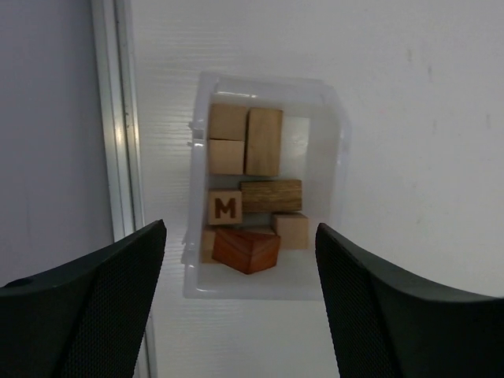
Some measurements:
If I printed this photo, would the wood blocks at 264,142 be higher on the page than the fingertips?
Yes.
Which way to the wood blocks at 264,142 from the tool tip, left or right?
Right, that's it.
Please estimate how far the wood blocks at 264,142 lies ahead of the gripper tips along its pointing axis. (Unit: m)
0.127 metres from the fingertips.
